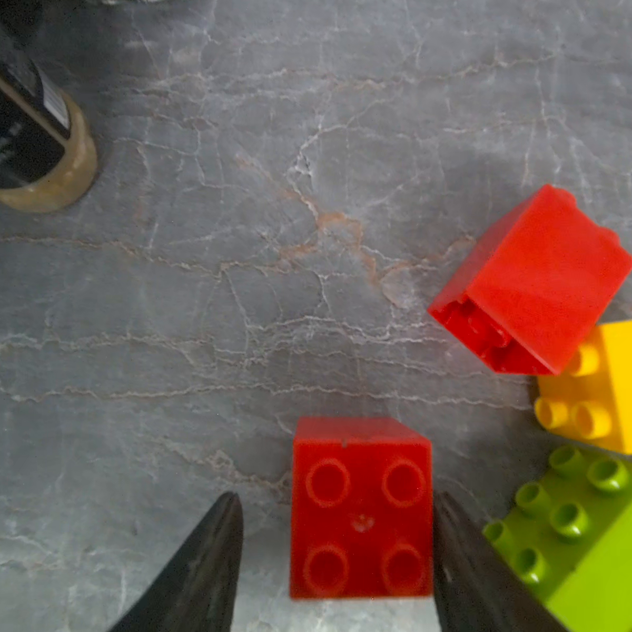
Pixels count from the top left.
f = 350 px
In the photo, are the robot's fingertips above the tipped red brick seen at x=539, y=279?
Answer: No.
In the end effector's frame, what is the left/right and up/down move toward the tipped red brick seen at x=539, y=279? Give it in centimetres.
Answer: Move 5.5 cm to the right and 5.4 cm up.
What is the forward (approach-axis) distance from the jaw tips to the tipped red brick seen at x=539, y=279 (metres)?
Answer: 0.026 m.
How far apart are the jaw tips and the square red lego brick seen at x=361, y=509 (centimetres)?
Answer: I'd put it at 2.4 cm.
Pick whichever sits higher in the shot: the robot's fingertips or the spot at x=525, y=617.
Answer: In the shot, the robot's fingertips appear higher than the spot at x=525, y=617.
